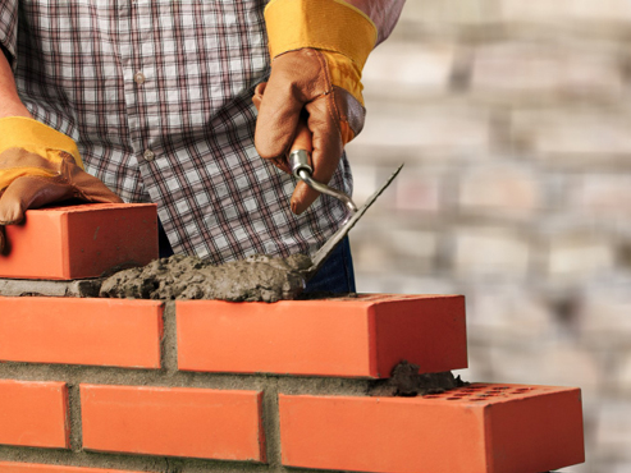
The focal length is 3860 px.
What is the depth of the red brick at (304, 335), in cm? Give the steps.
Edge pixels: (176, 335), (466, 335)
True size ≈ 25.1 cm
Size in the image = 466 - 176 = 290 px
Distance = focal length · true size / size in the image = 3860 · 25.1 / 290 = 334.1 cm
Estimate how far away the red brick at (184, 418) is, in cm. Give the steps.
Edge pixels: (81, 418), (262, 426)
True size ≈ 15.9 cm
Size in the image = √((262 - 81)² + (426 - 418)²) = 181 px
Distance = focal length · true size / size in the image = 3860 · 15.9 / 181 = 339.1 cm
